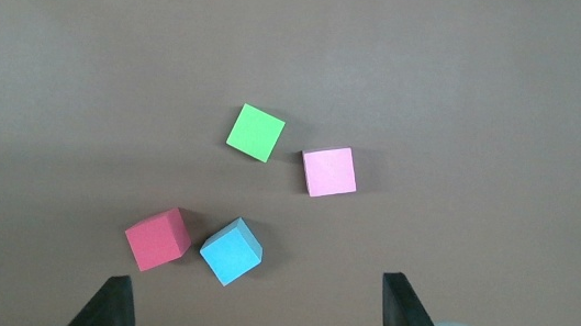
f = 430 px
**If you number the objects in this photo along a horizontal line so that the pink block at (158,239) gets a smaller number than the green block at (256,130), do you start counting from the left or right?**
left

**If a scanner swept across the photo starting from its right edge, which would it reach first, the green block at (256,130) or the pink block at (158,239)?**
the green block

